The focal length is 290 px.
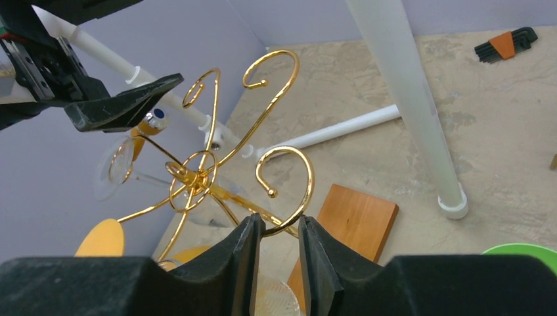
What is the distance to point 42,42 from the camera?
0.231m

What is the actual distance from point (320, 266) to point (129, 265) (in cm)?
5.7

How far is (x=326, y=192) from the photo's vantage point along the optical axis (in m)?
0.537

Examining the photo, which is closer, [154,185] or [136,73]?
[136,73]

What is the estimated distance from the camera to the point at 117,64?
1.369ft

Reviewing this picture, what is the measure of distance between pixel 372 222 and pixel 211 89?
569 millimetres

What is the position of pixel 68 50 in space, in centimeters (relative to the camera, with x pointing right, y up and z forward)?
(-21.2, 11.0, 27.7)

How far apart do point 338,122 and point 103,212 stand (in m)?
0.582

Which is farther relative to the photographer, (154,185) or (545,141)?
(154,185)

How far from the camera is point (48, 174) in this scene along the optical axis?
583 millimetres

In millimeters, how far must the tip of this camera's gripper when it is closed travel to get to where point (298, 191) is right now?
426

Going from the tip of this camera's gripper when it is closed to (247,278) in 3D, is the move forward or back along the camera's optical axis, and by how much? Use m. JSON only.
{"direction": "back", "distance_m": 0.054}

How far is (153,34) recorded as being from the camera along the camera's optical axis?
664mm

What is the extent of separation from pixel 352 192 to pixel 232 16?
0.608 meters

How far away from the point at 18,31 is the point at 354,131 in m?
0.481

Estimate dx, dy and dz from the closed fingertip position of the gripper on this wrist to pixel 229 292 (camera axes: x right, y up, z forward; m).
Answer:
(-0.010, -0.003, -0.084)

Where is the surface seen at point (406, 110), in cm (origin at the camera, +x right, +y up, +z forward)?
(9.0, 3.8, 20.8)

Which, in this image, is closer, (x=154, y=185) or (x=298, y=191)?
(x=298, y=191)

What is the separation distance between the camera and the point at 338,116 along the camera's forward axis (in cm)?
60.0

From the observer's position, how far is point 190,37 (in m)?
0.725

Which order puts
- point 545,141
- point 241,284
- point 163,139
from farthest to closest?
point 163,139
point 545,141
point 241,284

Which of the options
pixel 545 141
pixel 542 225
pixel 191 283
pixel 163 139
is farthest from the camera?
pixel 163 139

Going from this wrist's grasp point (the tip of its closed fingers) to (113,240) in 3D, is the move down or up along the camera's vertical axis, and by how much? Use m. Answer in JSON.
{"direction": "down", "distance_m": 0.034}

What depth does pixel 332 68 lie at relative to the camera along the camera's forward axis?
678 mm

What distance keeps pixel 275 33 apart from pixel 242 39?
0.324 feet

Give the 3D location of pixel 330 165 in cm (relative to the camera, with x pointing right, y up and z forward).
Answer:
(9.0, -0.7, 55.8)

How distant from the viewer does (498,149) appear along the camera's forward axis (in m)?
0.408
